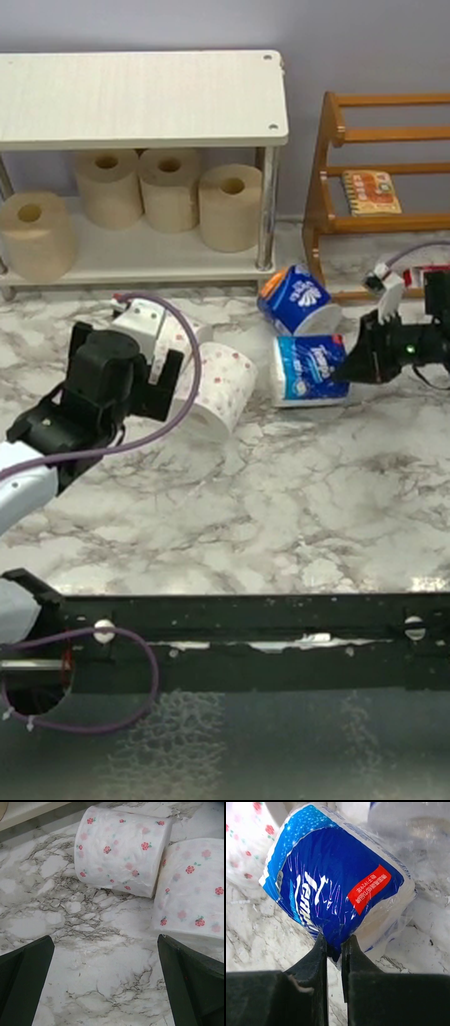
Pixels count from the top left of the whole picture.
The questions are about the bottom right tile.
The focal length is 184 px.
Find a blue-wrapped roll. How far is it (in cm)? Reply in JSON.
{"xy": [336, 890], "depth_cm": 11.3}
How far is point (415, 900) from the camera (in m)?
0.202
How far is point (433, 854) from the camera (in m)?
0.195
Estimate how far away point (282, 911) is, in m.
0.297
